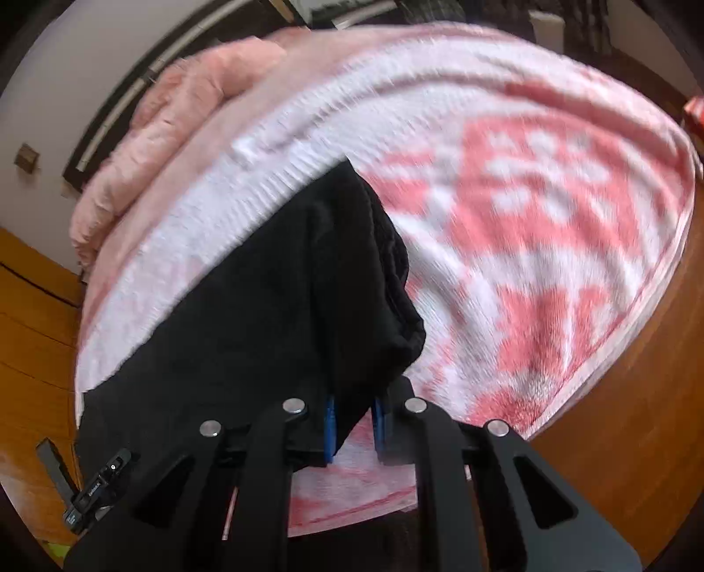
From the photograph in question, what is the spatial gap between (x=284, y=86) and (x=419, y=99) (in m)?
0.402

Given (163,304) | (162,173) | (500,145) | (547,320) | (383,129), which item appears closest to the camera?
(547,320)

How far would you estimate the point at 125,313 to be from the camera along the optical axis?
15.49 inches

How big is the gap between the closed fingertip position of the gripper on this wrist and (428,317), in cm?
5.0

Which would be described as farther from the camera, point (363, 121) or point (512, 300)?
point (363, 121)

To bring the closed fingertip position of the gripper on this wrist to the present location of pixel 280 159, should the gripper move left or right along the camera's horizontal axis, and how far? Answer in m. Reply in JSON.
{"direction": "left", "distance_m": 0.094}

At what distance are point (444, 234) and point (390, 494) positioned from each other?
0.165 m

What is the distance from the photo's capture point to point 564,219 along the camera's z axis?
0.139m

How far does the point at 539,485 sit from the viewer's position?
0.141 ft

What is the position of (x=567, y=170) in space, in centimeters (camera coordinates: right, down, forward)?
(16.8, -9.3, 14.6)

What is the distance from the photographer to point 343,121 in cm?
28.1

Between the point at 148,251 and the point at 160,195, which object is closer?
the point at 148,251

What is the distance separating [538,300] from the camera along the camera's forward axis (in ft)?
0.423

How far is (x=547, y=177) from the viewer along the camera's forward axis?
15.3cm

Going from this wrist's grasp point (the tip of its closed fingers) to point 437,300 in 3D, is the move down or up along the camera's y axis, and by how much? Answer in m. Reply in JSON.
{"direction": "up", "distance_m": 0.030}

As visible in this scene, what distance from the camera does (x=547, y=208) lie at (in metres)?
0.146

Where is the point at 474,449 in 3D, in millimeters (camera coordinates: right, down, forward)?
(34, 45, 61)

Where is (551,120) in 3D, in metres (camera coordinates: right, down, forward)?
(0.193, -0.163, 0.169)

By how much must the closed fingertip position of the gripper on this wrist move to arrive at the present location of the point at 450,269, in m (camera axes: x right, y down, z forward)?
(0.058, -0.049, 0.028)

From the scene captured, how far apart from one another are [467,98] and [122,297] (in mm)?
695

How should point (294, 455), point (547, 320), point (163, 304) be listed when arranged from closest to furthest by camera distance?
1. point (294, 455)
2. point (547, 320)
3. point (163, 304)

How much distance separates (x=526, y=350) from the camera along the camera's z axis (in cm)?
12.3

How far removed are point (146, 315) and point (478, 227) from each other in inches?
17.96

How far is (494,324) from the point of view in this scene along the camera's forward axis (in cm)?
13.4

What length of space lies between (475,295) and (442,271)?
26 millimetres

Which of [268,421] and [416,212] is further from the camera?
[416,212]
